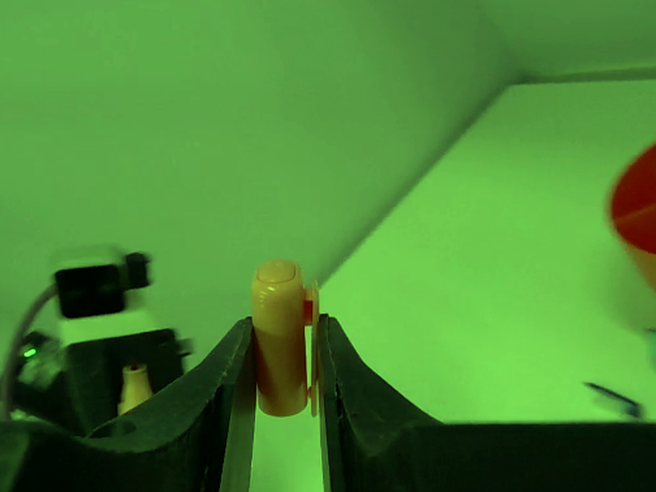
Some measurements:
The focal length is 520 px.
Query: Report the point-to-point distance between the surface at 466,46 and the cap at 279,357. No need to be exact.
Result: 83 cm.
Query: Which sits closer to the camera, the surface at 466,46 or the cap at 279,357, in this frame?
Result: The cap at 279,357.
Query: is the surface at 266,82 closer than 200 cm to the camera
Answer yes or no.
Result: Yes.
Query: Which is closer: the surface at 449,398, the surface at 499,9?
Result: The surface at 449,398.
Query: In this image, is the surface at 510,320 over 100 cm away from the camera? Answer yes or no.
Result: No.
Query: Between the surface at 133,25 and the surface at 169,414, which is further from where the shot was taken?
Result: The surface at 133,25.
